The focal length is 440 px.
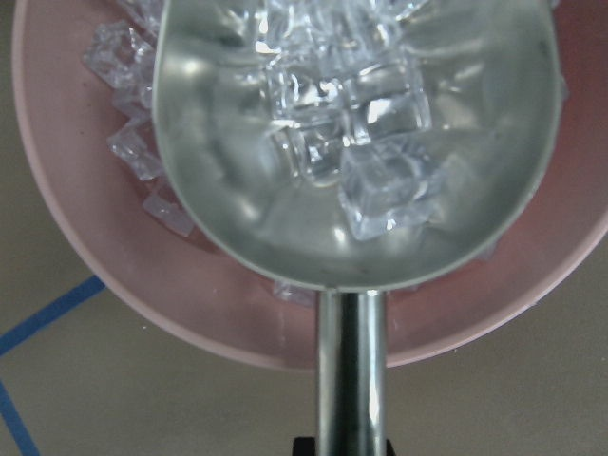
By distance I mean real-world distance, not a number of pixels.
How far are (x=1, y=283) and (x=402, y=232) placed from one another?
9.78 inches

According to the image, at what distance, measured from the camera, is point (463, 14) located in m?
0.110

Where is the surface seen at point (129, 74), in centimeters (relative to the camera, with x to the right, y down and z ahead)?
(-6.8, -5.9, 17.0)

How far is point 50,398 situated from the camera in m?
0.248

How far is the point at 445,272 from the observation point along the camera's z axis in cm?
10.2

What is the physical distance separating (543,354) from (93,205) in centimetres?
21.4

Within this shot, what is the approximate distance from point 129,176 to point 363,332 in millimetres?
124

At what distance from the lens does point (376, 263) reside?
0.340 ft

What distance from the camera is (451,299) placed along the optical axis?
14.0cm

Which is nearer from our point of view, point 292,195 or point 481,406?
point 292,195

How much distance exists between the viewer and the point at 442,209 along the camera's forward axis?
0.348 feet

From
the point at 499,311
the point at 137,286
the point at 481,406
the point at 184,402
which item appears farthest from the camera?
the point at 184,402

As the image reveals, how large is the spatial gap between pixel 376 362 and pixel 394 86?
0.071 metres

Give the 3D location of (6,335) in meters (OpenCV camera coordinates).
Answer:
(-0.172, 0.063, 0.252)

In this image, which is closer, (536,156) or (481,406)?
(536,156)

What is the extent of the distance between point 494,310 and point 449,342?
0.016 metres

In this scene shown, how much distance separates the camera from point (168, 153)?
0.358 ft

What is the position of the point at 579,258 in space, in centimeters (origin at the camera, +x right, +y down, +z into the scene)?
(7.6, 0.9, 12.1)

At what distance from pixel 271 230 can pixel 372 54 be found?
0.055m

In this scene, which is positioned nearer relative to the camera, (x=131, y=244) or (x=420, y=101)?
(x=420, y=101)

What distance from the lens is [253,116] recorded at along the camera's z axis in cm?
11.8

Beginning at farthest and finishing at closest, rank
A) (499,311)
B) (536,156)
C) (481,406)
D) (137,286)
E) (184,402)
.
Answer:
(184,402), (481,406), (137,286), (499,311), (536,156)

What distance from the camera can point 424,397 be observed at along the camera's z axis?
22.1 cm
